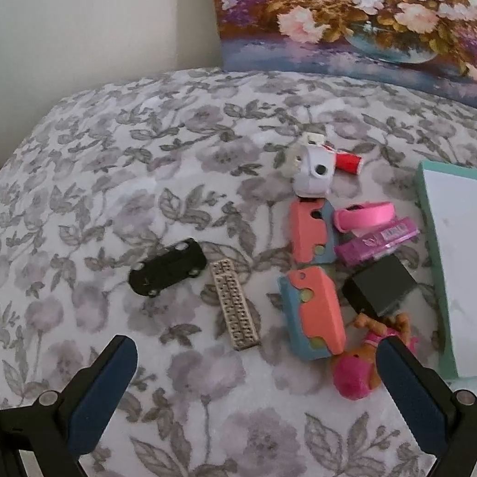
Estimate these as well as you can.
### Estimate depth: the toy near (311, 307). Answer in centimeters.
21.0 centimeters.

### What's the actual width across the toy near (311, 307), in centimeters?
4.2 centimeters.

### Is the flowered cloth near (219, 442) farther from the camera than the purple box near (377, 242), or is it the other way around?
The purple box.

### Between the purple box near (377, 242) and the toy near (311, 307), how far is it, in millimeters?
78 millimeters.

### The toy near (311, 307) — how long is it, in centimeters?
7.0 centimeters.

